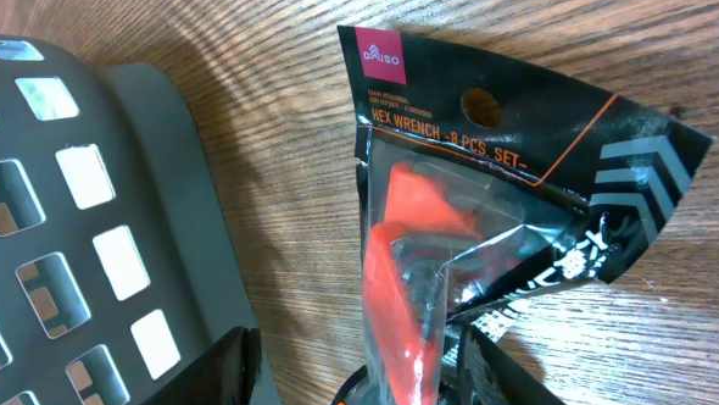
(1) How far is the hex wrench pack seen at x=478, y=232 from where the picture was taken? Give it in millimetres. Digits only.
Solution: 91
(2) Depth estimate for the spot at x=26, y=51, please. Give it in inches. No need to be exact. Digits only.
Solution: 5
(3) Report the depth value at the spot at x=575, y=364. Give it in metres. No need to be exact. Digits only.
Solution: 0.11
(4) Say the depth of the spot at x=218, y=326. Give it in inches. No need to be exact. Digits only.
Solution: 7
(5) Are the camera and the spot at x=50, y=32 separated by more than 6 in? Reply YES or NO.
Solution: YES
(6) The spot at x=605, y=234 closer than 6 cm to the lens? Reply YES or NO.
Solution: NO
